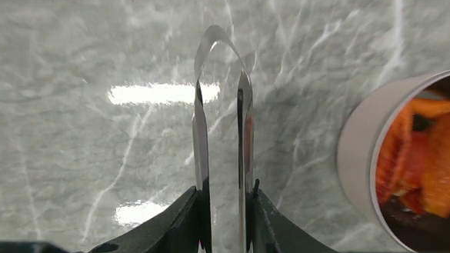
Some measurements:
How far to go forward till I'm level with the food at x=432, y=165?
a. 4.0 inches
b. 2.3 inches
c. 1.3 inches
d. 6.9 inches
c. 1.3 inches
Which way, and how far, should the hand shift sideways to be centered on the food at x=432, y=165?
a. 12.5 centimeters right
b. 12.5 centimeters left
a. 12.5 centimeters right
